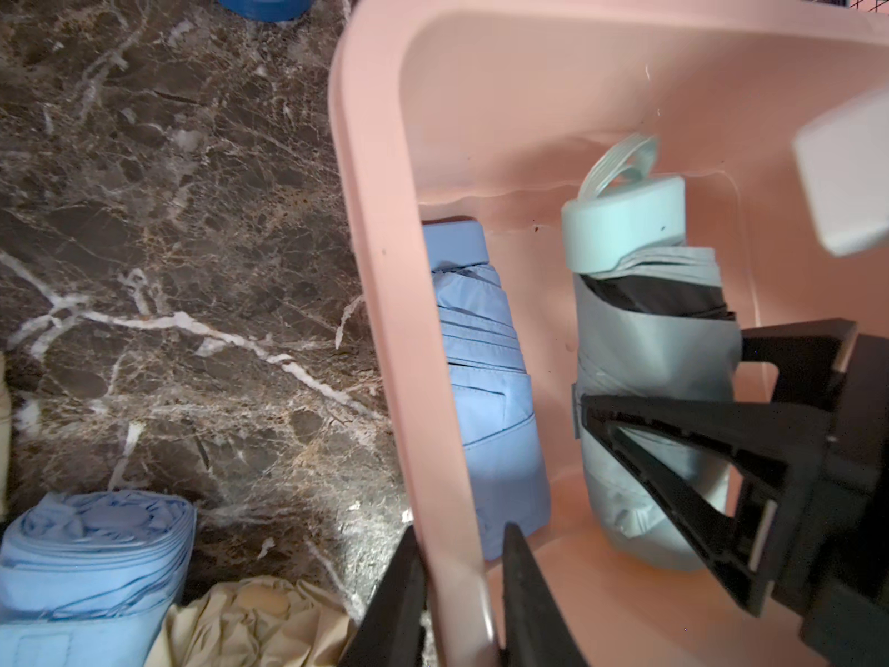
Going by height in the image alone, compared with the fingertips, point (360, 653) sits lower.
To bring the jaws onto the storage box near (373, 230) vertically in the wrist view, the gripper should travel 0.07 m up.
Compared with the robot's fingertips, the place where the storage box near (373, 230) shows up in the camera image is higher.
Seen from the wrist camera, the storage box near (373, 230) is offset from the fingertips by 0.02 m left.
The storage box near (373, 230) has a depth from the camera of 0.08 m.
